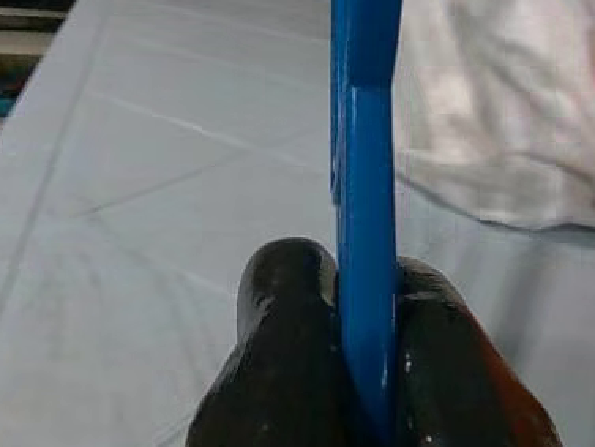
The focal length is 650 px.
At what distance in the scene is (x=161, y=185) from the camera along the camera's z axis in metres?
0.294

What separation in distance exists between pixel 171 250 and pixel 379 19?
0.180 metres

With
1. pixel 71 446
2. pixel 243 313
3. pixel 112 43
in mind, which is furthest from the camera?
pixel 112 43

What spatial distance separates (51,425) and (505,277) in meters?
0.177

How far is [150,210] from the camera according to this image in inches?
10.70

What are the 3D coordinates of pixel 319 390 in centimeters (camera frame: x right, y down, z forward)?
(0.2, 1.6, 6.3)

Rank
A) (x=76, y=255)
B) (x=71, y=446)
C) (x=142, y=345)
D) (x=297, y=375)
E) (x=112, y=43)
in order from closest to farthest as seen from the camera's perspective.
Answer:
(x=297, y=375) < (x=71, y=446) < (x=142, y=345) < (x=76, y=255) < (x=112, y=43)

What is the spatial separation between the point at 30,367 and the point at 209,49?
0.374 m

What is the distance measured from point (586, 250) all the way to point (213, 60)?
31.0 centimetres

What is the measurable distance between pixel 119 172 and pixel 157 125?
65 millimetres

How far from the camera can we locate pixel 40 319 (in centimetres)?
20.1

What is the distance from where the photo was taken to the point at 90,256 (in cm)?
23.6

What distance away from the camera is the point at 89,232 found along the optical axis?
0.250 meters

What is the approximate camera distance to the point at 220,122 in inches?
14.69

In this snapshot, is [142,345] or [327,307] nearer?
[327,307]

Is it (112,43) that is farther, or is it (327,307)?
(112,43)

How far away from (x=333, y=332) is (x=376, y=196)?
1.8cm

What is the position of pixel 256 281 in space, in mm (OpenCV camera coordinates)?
(-5, 8, 86)

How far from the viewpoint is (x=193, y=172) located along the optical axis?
310 millimetres

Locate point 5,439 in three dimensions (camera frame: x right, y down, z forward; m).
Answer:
(-0.073, 0.054, 0.160)

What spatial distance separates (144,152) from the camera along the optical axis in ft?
1.061

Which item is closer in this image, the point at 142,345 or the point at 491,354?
the point at 491,354

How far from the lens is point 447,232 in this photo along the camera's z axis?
28.3 cm
